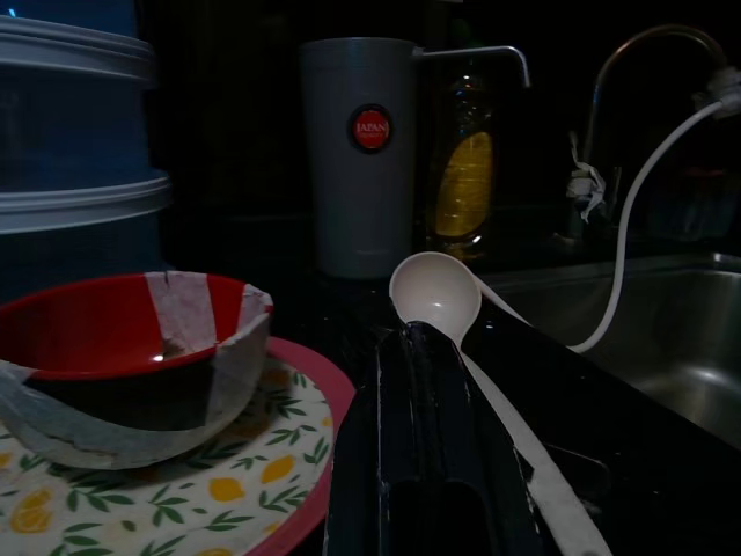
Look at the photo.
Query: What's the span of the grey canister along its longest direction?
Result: about 23.3 cm
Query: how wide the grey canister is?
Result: about 10.8 cm
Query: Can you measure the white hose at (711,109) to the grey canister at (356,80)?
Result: about 45.5 cm
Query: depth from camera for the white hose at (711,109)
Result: about 57.6 cm
